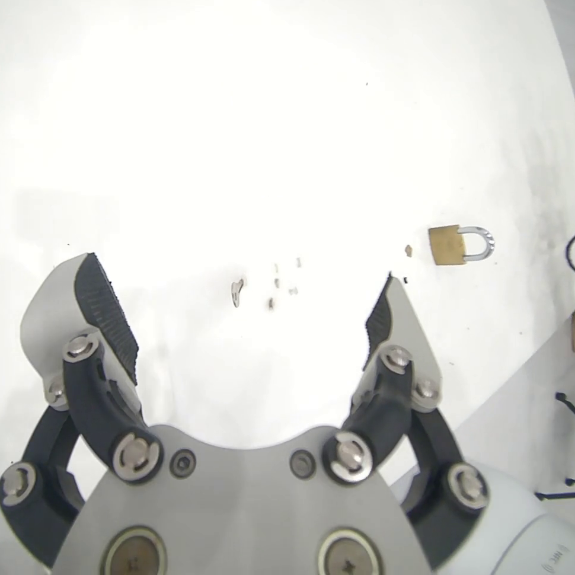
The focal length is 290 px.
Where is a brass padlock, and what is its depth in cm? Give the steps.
Location: (449, 248)
Endpoints: (460, 227), (464, 263)
Apparent size = sqrt((464 - 460)^2 + (263 - 227)^2) = 36 px
Physical size ≈ 4.0 cm
Depth = focal length * physical size / apparent size = 290 * 4.0 / 36 = 32.2 cm
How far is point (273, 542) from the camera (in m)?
0.047
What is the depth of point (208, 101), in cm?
23.1
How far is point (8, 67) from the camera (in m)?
0.179
